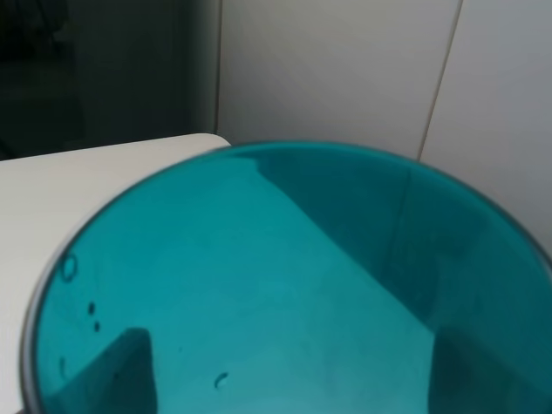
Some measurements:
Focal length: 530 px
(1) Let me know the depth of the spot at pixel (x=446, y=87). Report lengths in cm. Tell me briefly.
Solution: Depth: 44 centimetres.
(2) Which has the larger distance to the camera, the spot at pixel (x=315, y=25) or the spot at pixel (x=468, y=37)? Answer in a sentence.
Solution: The spot at pixel (x=315, y=25) is further away.
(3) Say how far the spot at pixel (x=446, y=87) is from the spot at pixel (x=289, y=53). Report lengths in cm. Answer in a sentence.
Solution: It comes to 19 centimetres.
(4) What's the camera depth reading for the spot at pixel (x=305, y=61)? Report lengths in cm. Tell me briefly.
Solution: Somewhere near 56 centimetres.
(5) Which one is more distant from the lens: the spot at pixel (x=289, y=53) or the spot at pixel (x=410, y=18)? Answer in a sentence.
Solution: I think the spot at pixel (x=289, y=53).
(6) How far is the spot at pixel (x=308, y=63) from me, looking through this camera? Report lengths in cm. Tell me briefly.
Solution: Somewhere near 55 centimetres.
